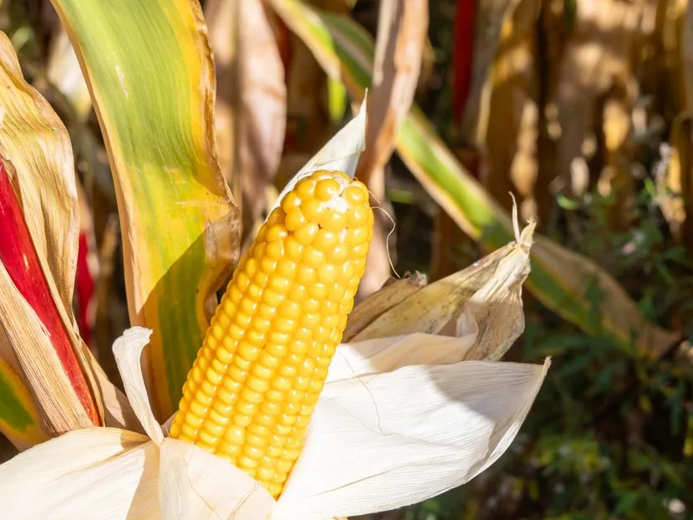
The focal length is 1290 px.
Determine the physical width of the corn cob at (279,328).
53 mm.
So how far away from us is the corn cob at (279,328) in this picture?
551 mm.
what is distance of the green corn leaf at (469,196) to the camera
885 mm.
